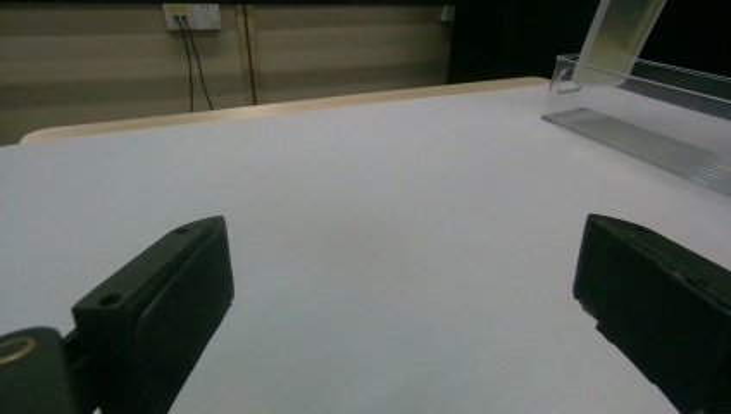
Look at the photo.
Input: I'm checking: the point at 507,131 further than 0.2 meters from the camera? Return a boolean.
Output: true
